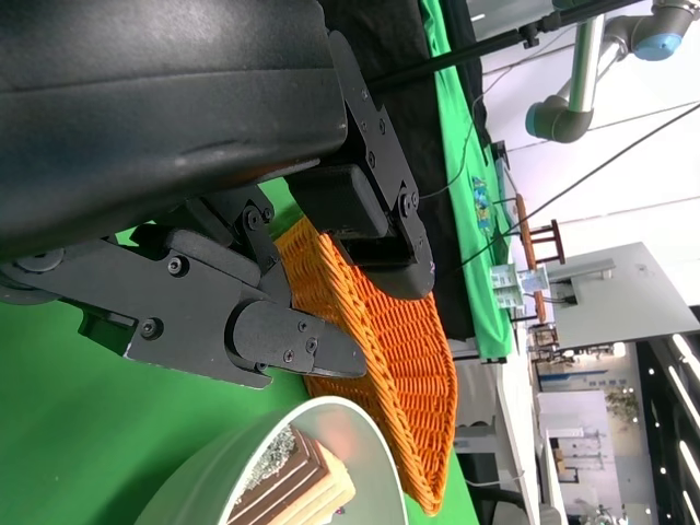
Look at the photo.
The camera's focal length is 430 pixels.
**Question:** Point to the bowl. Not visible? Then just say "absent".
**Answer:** column 219, row 481

